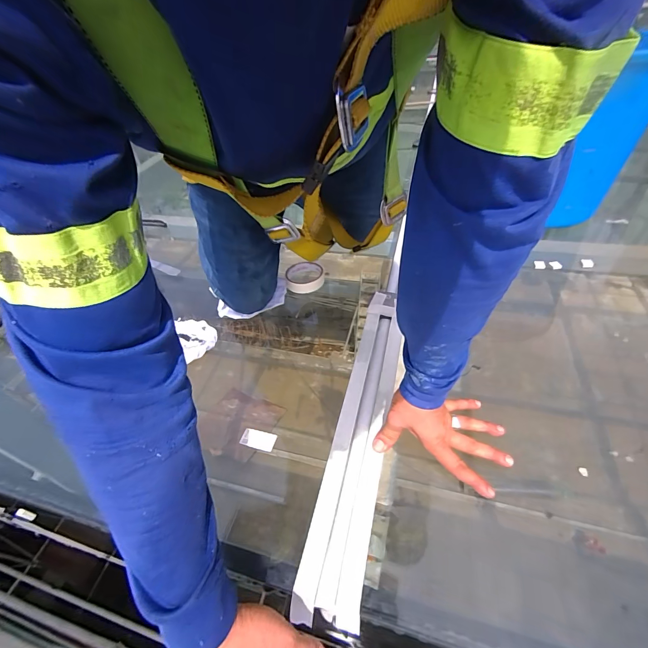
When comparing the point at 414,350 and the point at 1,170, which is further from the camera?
the point at 414,350

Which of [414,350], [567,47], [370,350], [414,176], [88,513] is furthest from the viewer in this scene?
[370,350]

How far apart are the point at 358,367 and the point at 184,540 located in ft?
1.157

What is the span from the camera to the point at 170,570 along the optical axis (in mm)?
262

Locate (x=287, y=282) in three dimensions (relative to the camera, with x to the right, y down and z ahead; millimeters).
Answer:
(-80, -93, 740)

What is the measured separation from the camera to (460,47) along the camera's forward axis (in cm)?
18.1

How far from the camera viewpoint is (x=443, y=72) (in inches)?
7.72

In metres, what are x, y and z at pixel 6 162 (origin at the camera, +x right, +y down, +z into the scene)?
(-0.148, -0.076, 0.157)

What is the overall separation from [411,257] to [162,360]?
0.728ft

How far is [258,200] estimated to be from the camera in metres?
0.302

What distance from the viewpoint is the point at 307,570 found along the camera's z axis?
0.371 metres

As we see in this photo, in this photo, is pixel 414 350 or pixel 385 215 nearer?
pixel 414 350

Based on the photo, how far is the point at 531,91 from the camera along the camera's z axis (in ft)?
0.549

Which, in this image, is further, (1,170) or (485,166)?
(485,166)

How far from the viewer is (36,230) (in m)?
0.177

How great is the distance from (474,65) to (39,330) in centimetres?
30.3

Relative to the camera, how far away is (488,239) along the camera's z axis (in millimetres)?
230

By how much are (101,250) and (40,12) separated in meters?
0.108

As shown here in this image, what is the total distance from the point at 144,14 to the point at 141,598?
38.4 cm

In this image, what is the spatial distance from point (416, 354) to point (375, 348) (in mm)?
236

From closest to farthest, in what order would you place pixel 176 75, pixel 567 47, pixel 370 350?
pixel 567 47, pixel 176 75, pixel 370 350

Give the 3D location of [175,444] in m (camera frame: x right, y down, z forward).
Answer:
(-0.121, 0.098, 0.276)

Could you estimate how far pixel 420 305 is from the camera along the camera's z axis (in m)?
0.305
